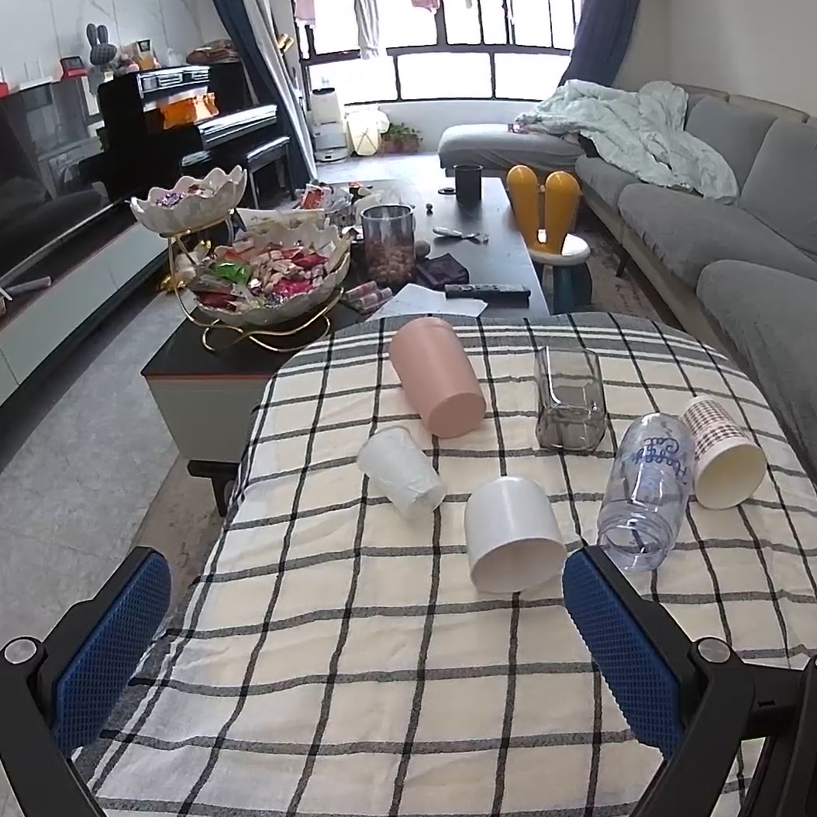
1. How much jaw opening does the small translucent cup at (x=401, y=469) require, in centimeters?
4.8 centimeters, roughly.
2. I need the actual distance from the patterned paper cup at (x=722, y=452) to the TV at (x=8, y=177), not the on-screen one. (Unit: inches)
It's about 87.5 inches.
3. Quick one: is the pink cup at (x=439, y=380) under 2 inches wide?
no
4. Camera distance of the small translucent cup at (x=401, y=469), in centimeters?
About 36.3 centimeters.
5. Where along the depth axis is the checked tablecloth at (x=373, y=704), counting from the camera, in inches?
Around 10.4 inches.
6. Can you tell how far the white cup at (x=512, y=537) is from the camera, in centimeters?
It's roughly 28.0 centimeters from the lens.
